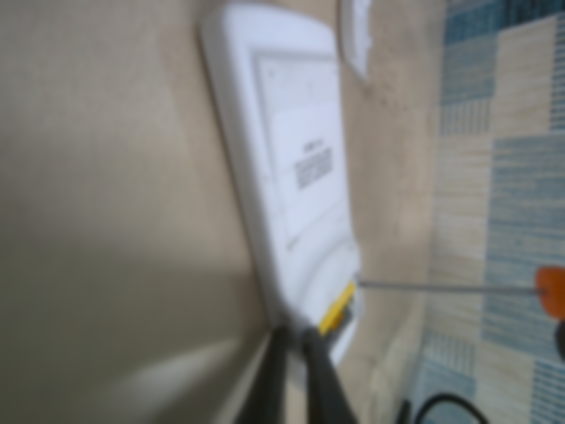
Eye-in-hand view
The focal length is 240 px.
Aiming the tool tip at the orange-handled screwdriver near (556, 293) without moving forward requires 10 centimetres to the right and 2 centimetres up.
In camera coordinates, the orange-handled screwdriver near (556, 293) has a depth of 9 centimetres.
